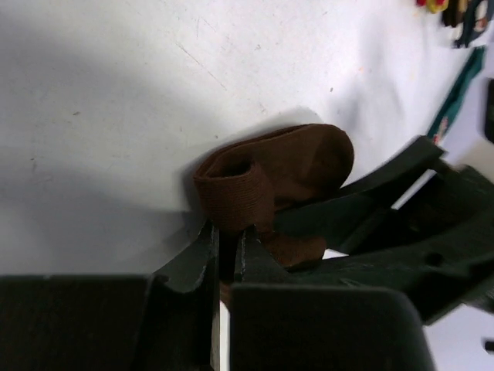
1. What's the remaining forward stroke to the dark brown fabric sock, in mm?
37 mm
2. left or right of the jaws: the dark brown fabric sock
right
